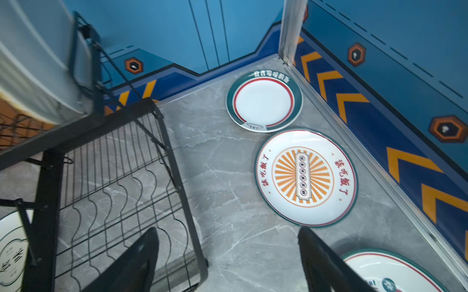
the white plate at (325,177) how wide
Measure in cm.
19.7
